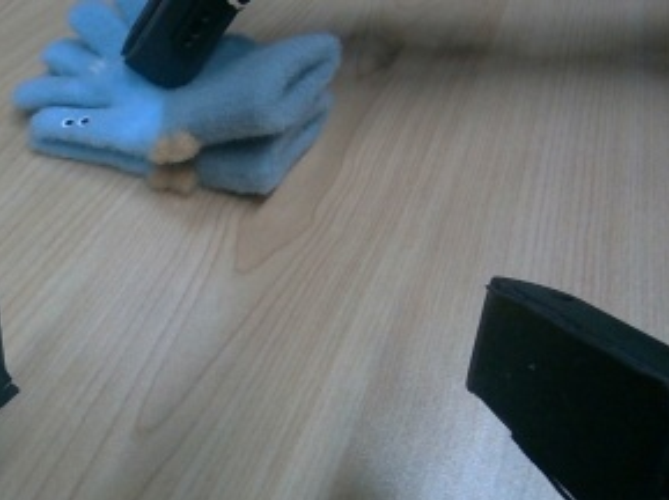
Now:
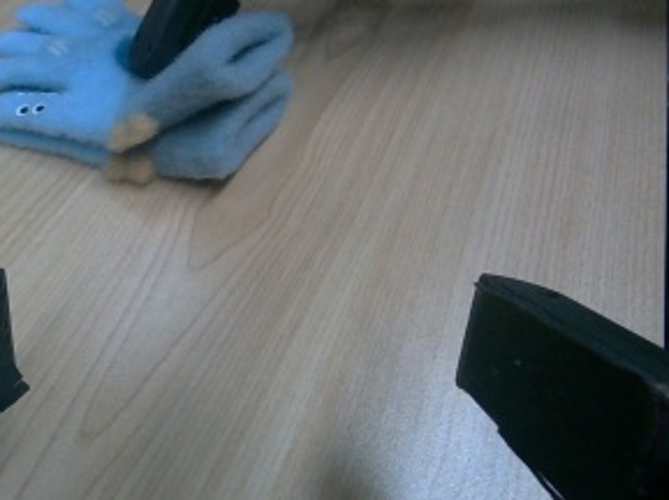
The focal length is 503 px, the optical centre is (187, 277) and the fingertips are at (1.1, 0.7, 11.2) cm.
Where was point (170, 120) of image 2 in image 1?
[216, 132]
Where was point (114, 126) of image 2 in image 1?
[158, 139]
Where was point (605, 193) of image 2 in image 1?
[645, 201]
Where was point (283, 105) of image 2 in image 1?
[322, 120]
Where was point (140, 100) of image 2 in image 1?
[184, 117]
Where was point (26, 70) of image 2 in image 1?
[68, 88]
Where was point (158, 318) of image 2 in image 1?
[208, 318]
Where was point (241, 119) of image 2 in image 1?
[286, 138]
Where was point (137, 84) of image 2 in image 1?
[181, 102]
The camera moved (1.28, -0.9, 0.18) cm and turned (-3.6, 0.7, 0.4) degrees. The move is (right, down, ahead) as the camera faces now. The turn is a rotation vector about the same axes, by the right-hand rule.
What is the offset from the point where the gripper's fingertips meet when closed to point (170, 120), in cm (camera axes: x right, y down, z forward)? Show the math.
Same point in image 1: (216, 132)
Lens distortion: small
Without the rotation = (216, 132) rotated by (3.6, -0.7, -0.4) degrees = (209, 97)
Disparity in x = 209 - 170 = 39 px
Pixels from centre = 209 - 187 = 22 px
Depth = (focal length * move right - pixels from centre * move ahead) / disparity = (503 * 1.28 - 22 * 0.18) / 39 = (643.84 - 3.96) / 39 = 639.88 / 39 = 16.4 cm
Right of the camera = (x - centre x) * depth / focal length = (170 - 187) * 16.4 / 503 = -0.6 cm
Down from the camera = (y - centre y) * depth / focal length = (120 - 277) * 16.4 / 503 = -5.1 cm
From the fingertips = (right, down, depth) - fingertips = (-0.6, -5.1, 16.4) - (1.1, 0.7, 11.2) = (-1.7, -5.8, 5.2) cm
Between the fingers? no
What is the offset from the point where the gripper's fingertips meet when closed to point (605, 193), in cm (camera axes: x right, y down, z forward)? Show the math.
Same point in image 1: (645, 201)
Lens distortion: small
Without the rotation = (645, 201) rotated by (3.6, -0.7, -0.4) degrees = (638, 166)
Disparity in x = 638 - 605 = 33 px
Pixels from centre = 638 - 187 = 451 px
Depth = (focal length * move right - pixels from centre * move ahead) / disparity = (503 * 1.28 - 451 * 0.18) / 33 = (643.84 - 81.18) / 33 = 562.66 / 33 = 17.1 cm
Right of the camera ~ 14.4 cm
Down from the camera ~ -2.9 cm
From the fingertips = (right, down, depth) - fingertips = (14.4, -2.9, 17.1) - (1.1, 0.7, 11.2) = (13.3, -3.6, 5.9) cm
Between the fingers? no
